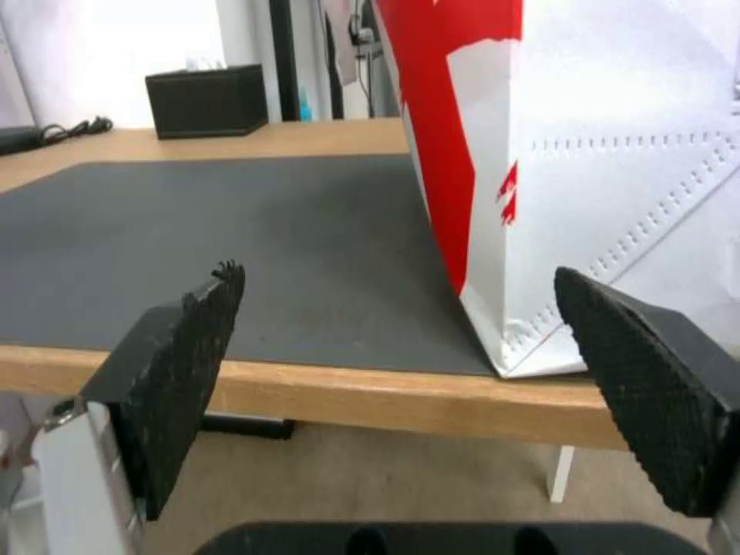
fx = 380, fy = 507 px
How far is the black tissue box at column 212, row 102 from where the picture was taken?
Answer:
749 mm
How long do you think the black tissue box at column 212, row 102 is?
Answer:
229 mm
